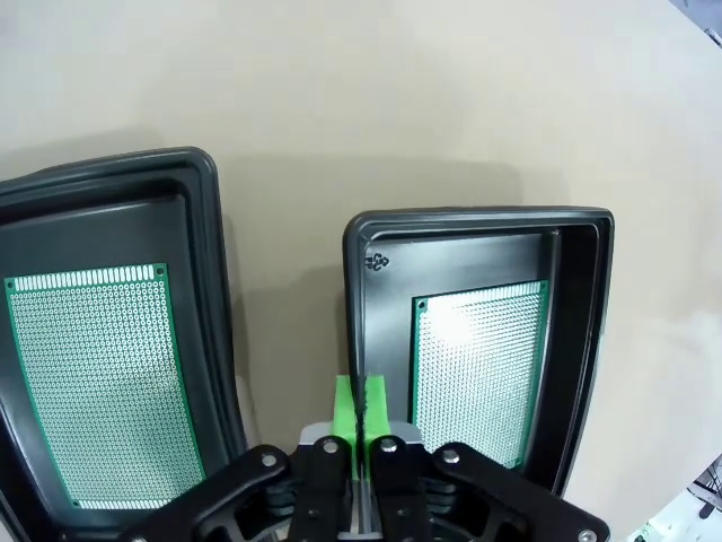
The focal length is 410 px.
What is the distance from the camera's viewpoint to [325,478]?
102mm

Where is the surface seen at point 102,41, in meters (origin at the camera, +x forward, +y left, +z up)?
(0.126, 0.110, 0.100)

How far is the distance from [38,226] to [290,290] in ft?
0.37

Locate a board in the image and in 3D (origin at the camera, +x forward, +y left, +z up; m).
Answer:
[480,373], at (0.192, -0.059, -0.048)

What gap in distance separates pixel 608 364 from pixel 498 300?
14.1 cm

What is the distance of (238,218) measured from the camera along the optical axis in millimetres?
159

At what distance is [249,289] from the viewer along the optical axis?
0.17m

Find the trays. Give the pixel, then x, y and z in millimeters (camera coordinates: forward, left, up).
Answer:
(361, 244), at (129, 0, 10)

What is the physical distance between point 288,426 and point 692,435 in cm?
49.1

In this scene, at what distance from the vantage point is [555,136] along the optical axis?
0.669 ft

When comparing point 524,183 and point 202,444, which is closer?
point 202,444

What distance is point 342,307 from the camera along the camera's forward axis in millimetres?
179

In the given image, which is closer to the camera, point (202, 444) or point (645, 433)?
point (202, 444)

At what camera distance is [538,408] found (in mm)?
209

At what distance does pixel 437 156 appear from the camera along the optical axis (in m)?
0.18

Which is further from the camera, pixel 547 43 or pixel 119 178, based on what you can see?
pixel 547 43

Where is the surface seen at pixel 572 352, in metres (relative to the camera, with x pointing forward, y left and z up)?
(0.189, -0.110, -0.040)

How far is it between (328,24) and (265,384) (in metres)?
0.16

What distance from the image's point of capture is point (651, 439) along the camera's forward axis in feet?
1.00
